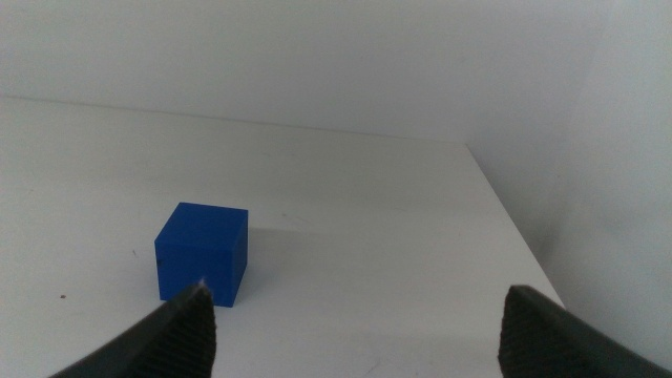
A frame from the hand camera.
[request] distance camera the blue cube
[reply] approx. 315 mm
